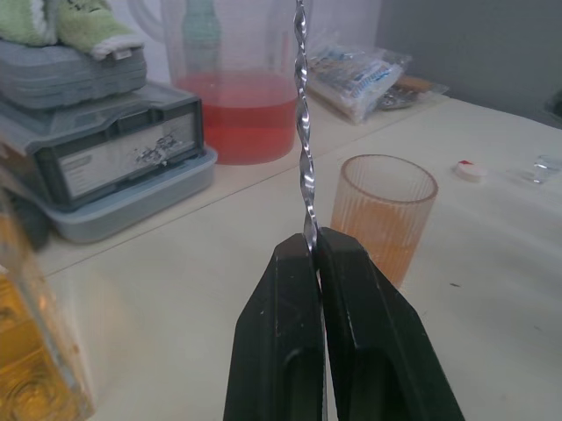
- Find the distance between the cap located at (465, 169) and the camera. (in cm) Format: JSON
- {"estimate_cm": 43.5}
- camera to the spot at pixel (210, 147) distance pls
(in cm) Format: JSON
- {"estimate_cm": 38.9}
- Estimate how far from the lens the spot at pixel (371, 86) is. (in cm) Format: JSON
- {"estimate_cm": 54.2}
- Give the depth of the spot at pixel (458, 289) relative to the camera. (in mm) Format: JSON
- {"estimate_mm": 279}
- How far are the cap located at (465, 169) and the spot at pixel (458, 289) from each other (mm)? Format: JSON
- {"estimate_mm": 215}
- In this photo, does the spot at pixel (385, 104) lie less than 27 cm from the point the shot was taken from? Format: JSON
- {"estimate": false}
